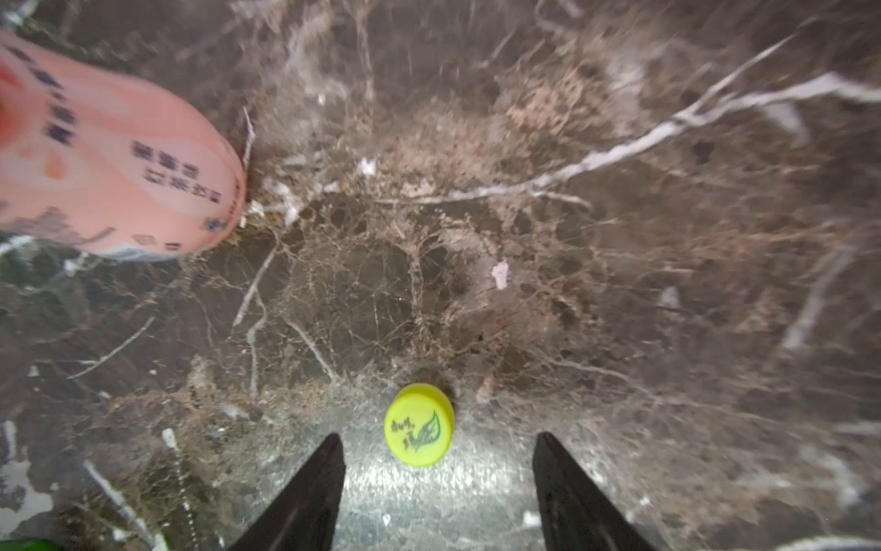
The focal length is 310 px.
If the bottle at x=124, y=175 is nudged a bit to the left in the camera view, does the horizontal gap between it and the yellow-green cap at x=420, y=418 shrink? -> no
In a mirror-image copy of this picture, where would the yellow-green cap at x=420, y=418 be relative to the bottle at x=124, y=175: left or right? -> left
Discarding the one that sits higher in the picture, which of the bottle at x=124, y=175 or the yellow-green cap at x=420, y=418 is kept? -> the yellow-green cap
